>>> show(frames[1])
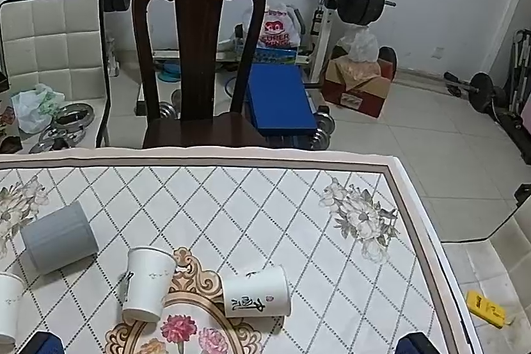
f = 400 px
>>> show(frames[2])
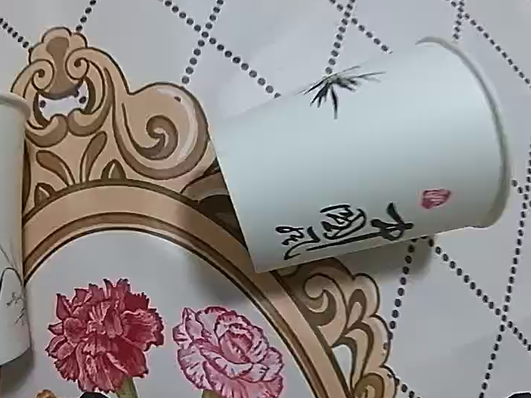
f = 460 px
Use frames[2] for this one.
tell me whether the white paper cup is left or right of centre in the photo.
right
